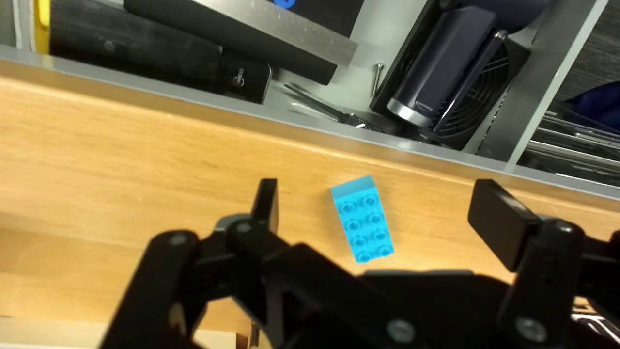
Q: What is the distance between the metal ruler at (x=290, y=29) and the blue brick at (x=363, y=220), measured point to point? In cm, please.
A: 19
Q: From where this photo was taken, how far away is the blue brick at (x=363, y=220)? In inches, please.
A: 11
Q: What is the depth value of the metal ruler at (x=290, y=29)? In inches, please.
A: 13
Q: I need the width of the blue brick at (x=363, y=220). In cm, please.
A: 3
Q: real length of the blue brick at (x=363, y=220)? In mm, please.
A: 68
